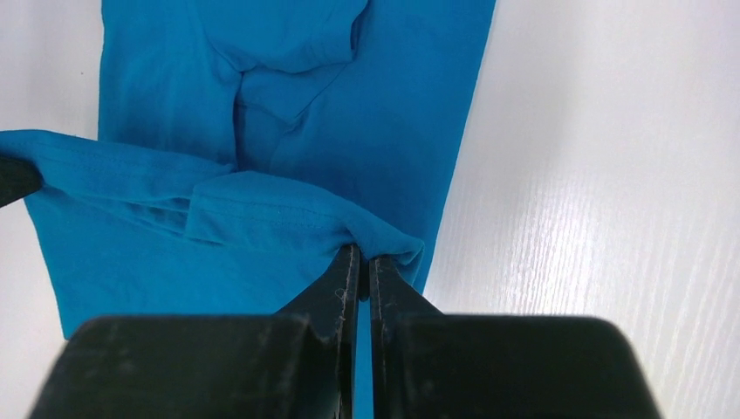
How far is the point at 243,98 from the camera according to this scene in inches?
9.05

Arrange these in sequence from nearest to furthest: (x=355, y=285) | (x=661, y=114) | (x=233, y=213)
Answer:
(x=355, y=285) < (x=233, y=213) < (x=661, y=114)

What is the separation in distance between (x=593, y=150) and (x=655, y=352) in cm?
11.6

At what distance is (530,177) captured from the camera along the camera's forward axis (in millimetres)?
208

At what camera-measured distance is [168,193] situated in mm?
178

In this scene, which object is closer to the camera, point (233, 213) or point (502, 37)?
point (233, 213)

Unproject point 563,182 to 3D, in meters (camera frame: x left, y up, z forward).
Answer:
(-0.104, 0.015, 0.205)

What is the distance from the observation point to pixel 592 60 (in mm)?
196

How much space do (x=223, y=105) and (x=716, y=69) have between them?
0.865ft

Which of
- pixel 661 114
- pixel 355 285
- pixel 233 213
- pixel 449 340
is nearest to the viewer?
pixel 449 340

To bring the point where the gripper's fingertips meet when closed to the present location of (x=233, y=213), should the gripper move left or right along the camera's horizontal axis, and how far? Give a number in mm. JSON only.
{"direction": "left", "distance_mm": 54}

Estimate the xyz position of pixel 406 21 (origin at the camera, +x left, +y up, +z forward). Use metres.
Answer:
(-0.019, 0.104, 0.207)

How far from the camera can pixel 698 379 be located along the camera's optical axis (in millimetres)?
203

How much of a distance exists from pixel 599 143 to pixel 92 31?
32.6 cm

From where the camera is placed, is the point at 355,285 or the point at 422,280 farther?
the point at 422,280

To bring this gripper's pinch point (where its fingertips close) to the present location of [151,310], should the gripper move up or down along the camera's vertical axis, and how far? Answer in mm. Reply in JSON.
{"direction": "down", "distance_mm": 49}

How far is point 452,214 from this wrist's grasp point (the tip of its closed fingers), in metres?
0.086

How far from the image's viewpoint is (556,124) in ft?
0.665

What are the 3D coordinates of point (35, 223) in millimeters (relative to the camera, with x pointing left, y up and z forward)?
(202, -8, 224)

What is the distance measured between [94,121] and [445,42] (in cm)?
24.1

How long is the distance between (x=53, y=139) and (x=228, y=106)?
8.6 cm

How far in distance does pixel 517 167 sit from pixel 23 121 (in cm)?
34.1

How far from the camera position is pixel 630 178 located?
0.651ft

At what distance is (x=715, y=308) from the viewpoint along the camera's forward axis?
0.647 ft

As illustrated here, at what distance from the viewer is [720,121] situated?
18.8cm

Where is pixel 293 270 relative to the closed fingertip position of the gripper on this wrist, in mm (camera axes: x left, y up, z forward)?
(44, -19, 79)

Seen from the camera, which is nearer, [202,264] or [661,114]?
[661,114]
